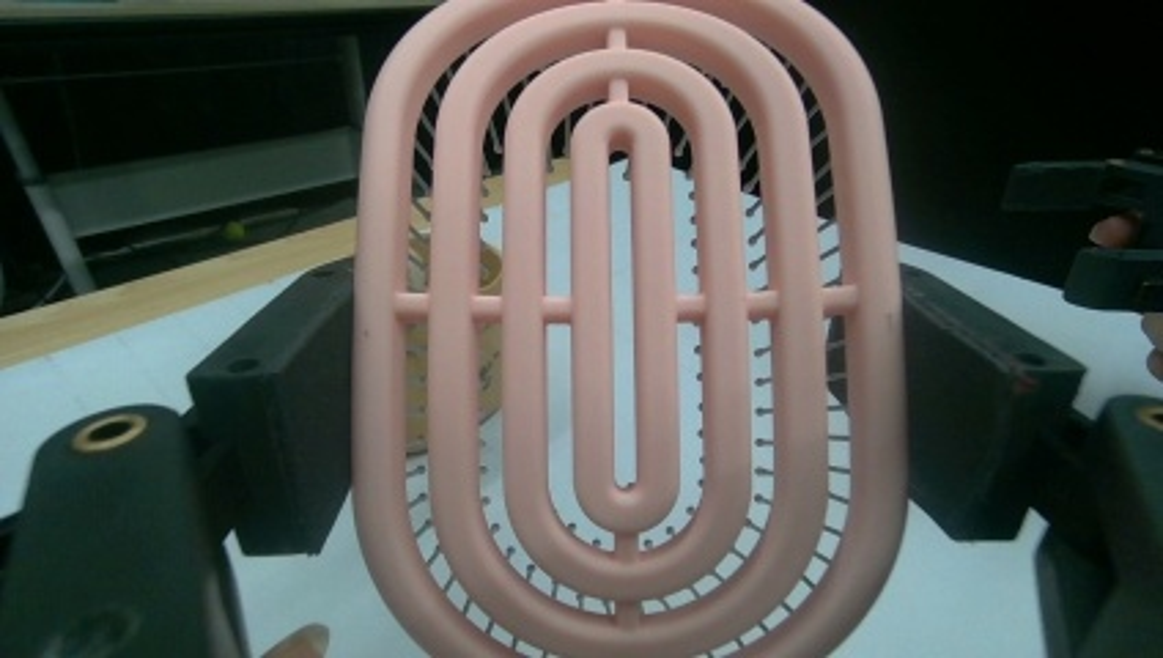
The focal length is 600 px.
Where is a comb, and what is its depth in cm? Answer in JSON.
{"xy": [626, 555], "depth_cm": 7.4}
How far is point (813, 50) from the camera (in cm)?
8.0
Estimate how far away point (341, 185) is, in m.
1.821
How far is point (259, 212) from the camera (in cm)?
178.1
